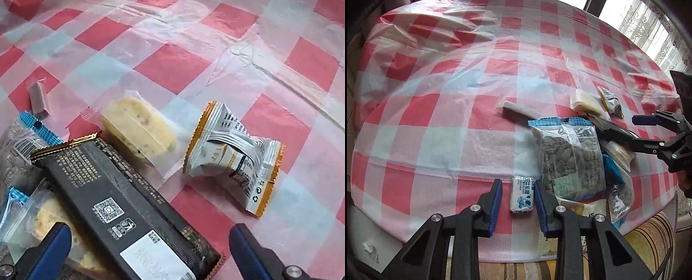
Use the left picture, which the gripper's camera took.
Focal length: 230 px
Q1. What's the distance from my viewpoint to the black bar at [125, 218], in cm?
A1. 11.9 centimeters.

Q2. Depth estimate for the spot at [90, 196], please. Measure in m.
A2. 0.120 meters.

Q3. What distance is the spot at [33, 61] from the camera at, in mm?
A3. 241 millimeters.

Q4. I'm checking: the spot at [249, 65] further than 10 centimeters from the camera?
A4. Yes.

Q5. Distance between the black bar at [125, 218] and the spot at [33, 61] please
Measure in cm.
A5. 24.5 centimeters.

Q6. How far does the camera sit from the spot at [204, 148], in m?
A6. 0.149 meters.

